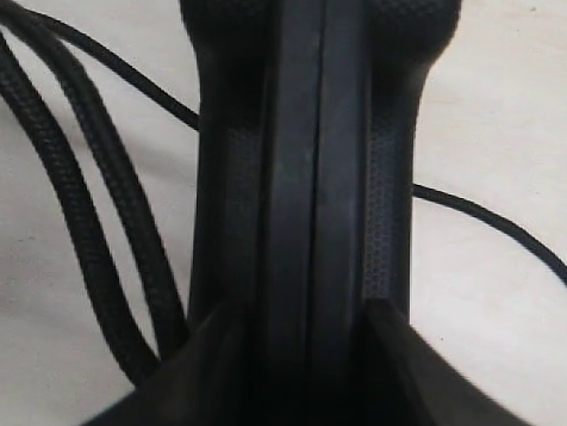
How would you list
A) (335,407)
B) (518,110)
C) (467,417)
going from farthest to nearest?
1. (518,110)
2. (335,407)
3. (467,417)

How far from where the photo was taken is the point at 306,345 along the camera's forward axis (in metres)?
0.107

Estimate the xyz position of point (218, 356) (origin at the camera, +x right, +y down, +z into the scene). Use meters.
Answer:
(-0.010, 0.022, 0.091)

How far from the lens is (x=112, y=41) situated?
0.325 metres

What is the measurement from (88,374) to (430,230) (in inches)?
7.98

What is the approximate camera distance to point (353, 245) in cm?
10.9

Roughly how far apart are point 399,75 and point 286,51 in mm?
32

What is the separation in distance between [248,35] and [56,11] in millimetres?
240

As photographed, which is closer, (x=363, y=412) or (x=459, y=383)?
(x=459, y=383)

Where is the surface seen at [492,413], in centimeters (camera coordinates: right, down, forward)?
(2.7, 2.6, 7.6)

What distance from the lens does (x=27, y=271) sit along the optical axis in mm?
310

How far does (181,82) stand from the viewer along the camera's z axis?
1.077 feet

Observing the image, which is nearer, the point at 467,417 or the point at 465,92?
the point at 467,417

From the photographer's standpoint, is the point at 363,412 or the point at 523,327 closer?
the point at 363,412

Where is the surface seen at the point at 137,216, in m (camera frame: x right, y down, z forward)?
(-0.032, 0.001, 0.131)

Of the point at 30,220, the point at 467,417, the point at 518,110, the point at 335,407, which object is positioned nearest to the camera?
the point at 467,417

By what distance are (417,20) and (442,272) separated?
23.6cm

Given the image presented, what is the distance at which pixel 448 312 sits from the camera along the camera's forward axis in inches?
13.29

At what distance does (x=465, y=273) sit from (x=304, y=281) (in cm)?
25.4

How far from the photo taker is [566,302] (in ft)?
1.138

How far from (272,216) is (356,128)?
2.4cm

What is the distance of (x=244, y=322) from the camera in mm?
106

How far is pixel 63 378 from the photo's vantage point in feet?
1.009
